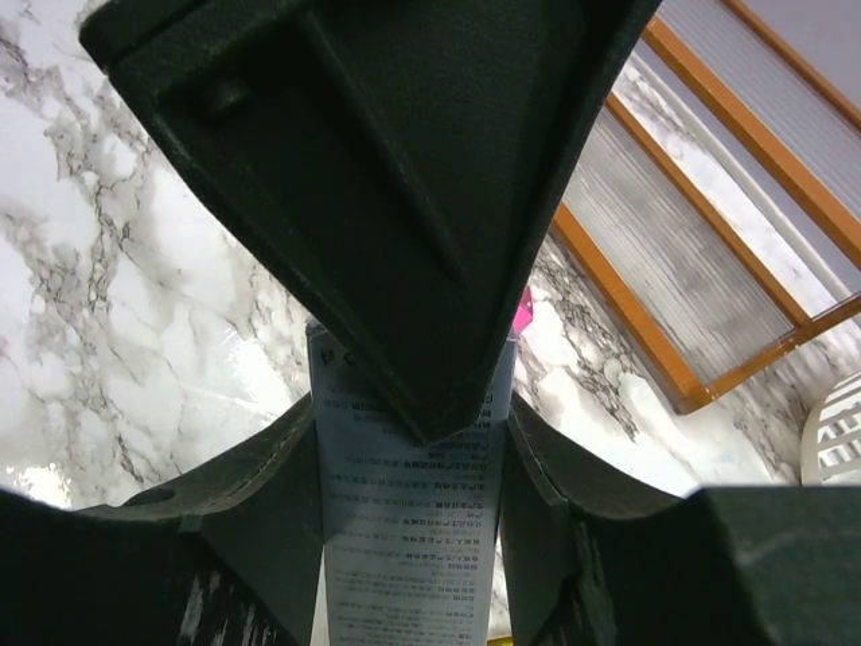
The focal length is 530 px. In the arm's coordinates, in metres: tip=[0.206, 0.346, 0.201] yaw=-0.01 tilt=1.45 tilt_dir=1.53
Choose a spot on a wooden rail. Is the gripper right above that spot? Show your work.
Wooden rail: pixel (838, 104)
Going straight down, the gripper lands at: (412, 395)
Offset right in the picture ≈ 0.329 m
Offset up in the picture ≈ 0.288 m
Picture right, in the arm's axes = (cos(yaw), sin(yaw)) = (cos(-0.01), sin(-0.01)) = (1.000, -0.010)
Picture up, in the arm's axes = (-sin(yaw), cos(yaw)) = (0.010, 1.000)
Move = offset right × picture right + offset up × picture up = 0.329 × (1.000, -0.010) + 0.288 × (0.010, 1.000) = (0.332, 0.285) m
Target = tip + move = (0.206, 0.346) + (0.332, 0.285) = (0.538, 0.631) m
Distance to move = √(0.332² + 0.285²) = 0.438 m
Lined up (within 0.02 m)? 0.438 ≥ 0.02, so no
